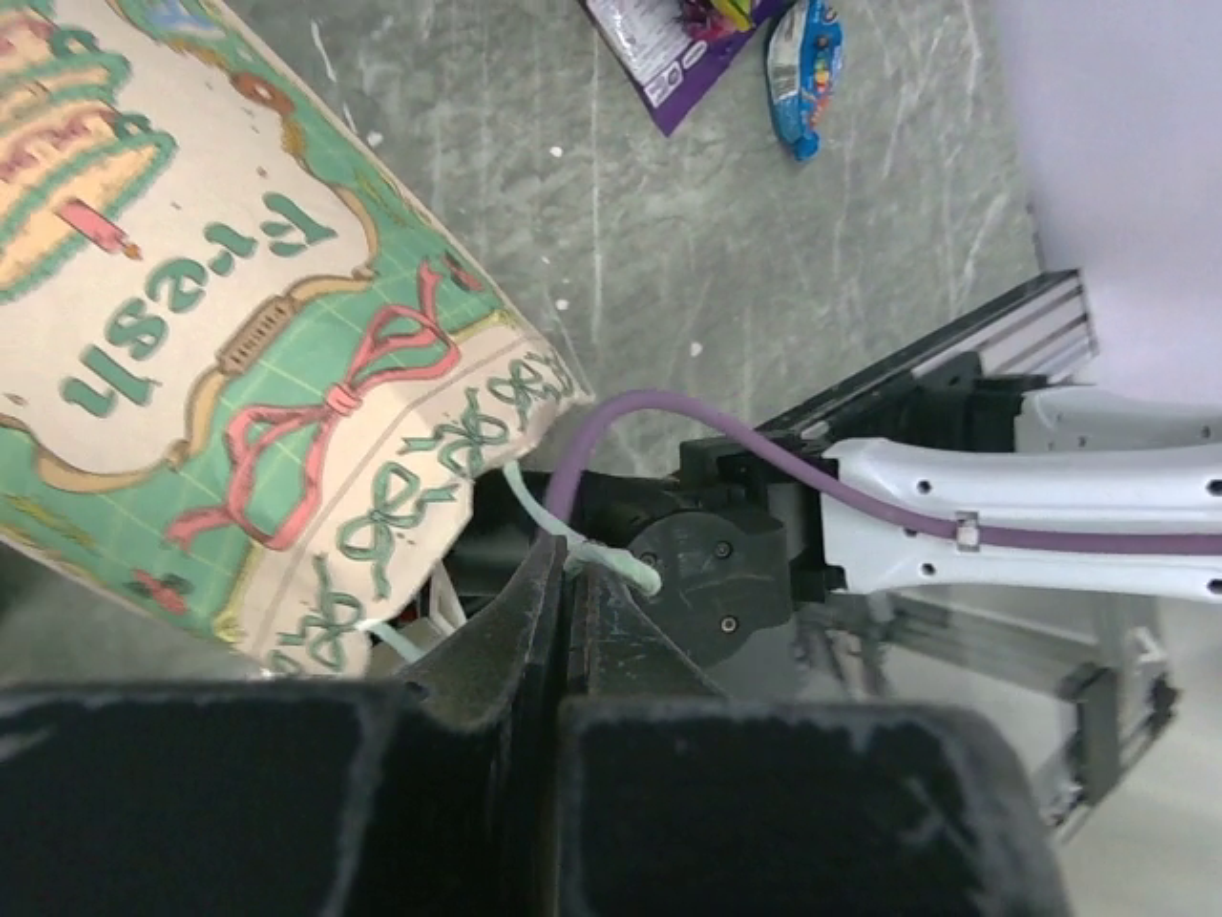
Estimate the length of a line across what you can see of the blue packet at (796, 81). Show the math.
Physical size: about 4.8 cm
Opposite edges: (768, 81), (837, 81)
Size in the image = 837 - 768 = 69 px
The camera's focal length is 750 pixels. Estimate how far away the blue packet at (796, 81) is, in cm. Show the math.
Distance = focal length * physical size / size in the image = 750 * 4.8 / 69 = 52.2 cm
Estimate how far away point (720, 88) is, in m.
0.53
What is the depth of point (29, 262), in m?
0.17
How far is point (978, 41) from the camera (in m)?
0.67
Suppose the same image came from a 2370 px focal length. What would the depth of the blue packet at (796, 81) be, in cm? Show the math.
Distance = focal length * physical size / size in the image = 2370 * 4.8 / 69 = 164.9 cm
